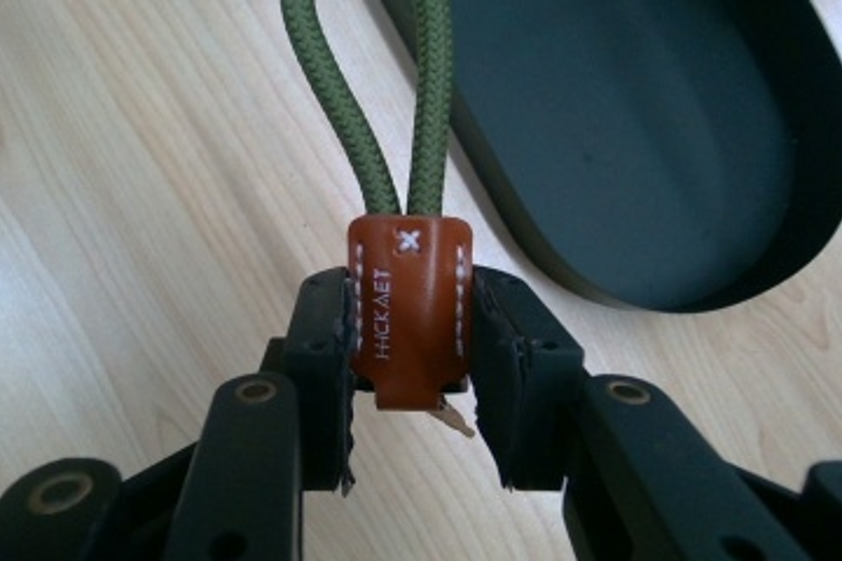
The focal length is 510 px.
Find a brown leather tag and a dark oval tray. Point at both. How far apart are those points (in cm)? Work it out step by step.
Brown leather tag: at (410, 251), depth ≈ 9.0 cm
Dark oval tray: at (658, 125), depth ≈ 24.1 cm
Difference across the image ≈ 14.9 cm
Depth difference = 24.1 - 9.0 = 15.1 cm
Distance = √(difference across the image² + depth difference²) = √(14.9² + 15.1²) = 21.2 cm
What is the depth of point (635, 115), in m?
0.241
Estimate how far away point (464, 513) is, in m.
0.229
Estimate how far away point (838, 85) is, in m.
0.219
